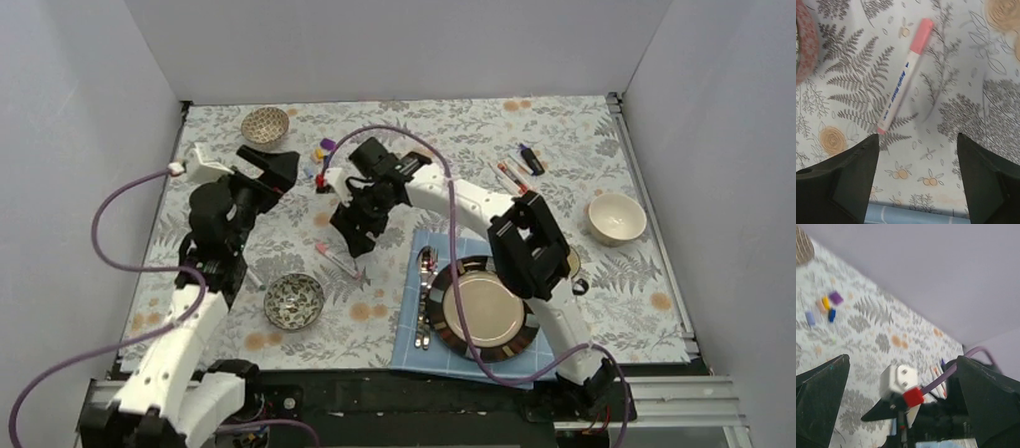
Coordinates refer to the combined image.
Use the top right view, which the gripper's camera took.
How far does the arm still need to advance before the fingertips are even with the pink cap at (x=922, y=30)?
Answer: 88 mm
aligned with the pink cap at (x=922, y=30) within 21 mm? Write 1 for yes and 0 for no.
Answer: 0
